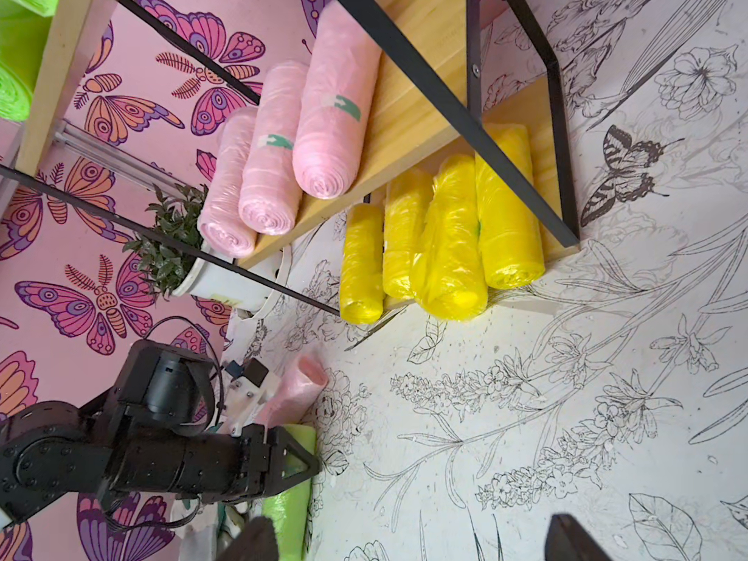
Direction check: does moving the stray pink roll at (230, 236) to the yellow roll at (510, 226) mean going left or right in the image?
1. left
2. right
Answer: 2. right
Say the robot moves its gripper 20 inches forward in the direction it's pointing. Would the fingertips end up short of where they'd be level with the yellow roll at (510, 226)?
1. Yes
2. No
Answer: 2. No
